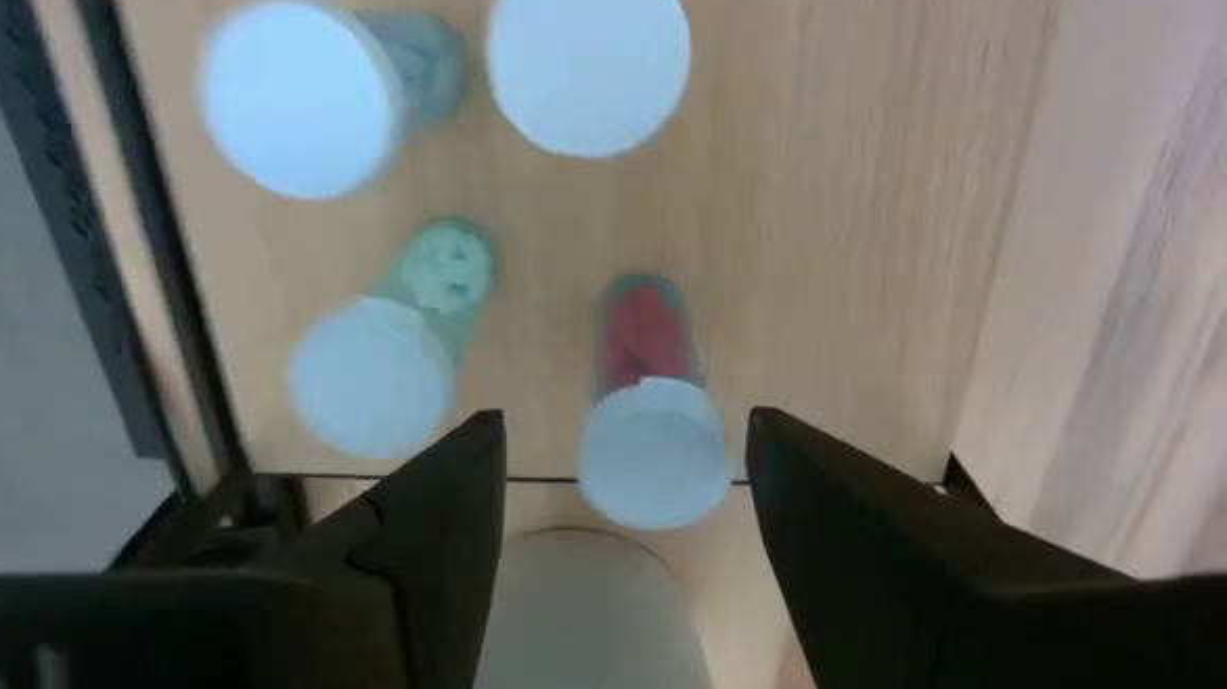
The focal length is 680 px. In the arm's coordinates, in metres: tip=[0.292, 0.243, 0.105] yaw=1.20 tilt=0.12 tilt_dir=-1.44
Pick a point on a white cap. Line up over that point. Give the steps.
White cap: at (656, 472)
Where the gripper would land: (626, 433)
Offset right in the picture: about 0.005 m
Offset up in the picture: about -0.008 m
Picture right, in the arm's axes = (cos(yaw), sin(yaw)) = (cos(1.20), sin(1.20)) = (0.362, 0.932)
Picture up, in the arm's axes = (-sin(yaw), cos(yaw)) = (-0.932, 0.362)
Move = offset right * picture right + offset up * picture up = 0.005 * (0.362, 0.932) + (-0.008) * (-0.932, 0.362) = (0.009, 0.002) m
New position = tip + move = (0.292, 0.243) + (0.009, 0.002) = (0.301, 0.245) m
Distance to move = sqrt(0.009^2 + 0.002^2) = 0.009 m
Lined up to begin with (within 0.02 m)? 0.009 < 0.02, so yes
